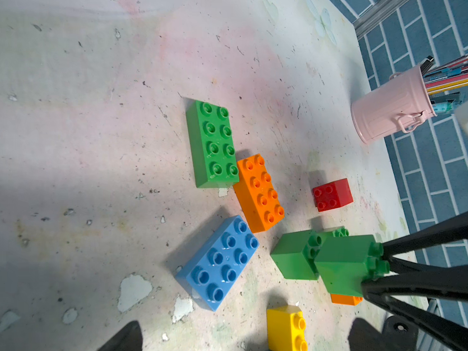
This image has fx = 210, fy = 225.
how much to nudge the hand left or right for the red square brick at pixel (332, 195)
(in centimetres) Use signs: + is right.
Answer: 10.9
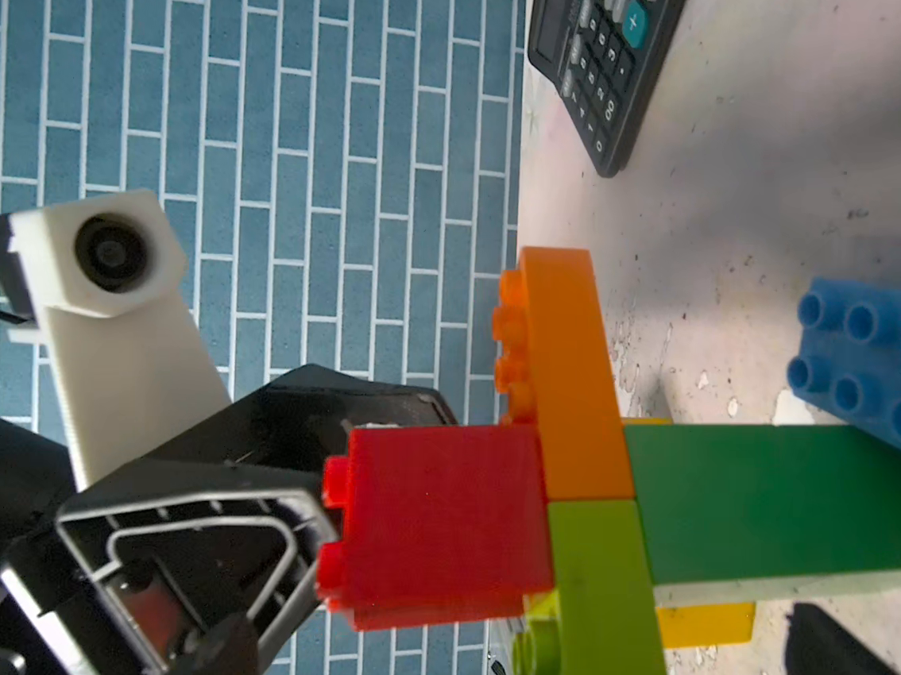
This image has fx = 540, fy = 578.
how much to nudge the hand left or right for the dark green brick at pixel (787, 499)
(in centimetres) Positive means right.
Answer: 5.9
